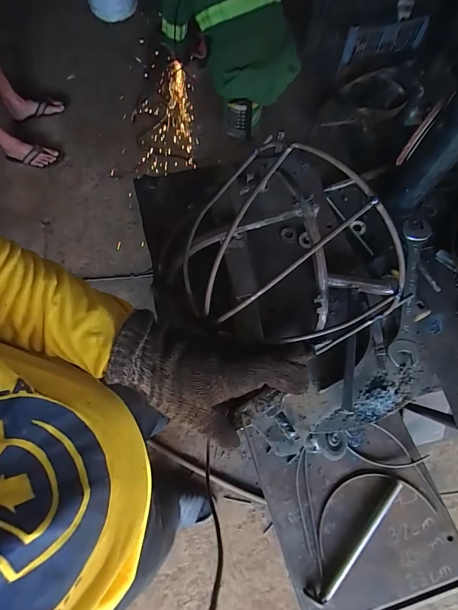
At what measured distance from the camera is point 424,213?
21.15 inches

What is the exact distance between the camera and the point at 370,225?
20.24 inches

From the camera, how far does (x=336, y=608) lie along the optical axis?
1.931ft

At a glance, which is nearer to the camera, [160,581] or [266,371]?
[266,371]

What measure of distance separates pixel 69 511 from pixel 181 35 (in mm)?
1607

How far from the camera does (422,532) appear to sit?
24.58 inches

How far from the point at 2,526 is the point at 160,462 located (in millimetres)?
1047

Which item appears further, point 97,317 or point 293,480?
point 293,480

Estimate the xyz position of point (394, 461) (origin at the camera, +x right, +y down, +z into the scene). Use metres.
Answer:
(0.331, 0.313, 0.669)

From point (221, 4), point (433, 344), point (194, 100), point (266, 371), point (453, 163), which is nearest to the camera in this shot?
point (266, 371)

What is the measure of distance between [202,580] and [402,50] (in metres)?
2.25

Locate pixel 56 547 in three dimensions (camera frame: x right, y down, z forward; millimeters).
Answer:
(-108, 151, 208)

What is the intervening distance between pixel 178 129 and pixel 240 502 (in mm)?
1551

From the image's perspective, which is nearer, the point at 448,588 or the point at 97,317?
the point at 97,317

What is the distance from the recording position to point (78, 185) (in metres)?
1.54

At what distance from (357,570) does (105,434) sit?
603 millimetres

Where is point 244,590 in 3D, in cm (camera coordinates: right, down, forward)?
(4.7, 88.2, 103.2)

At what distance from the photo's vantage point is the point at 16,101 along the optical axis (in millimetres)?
1529

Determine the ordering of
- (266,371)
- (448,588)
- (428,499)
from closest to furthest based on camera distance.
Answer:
(266,371)
(428,499)
(448,588)

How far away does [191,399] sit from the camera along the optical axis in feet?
1.00

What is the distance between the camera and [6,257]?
0.29 metres

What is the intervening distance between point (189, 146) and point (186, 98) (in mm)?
242

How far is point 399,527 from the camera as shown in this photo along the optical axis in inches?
24.69
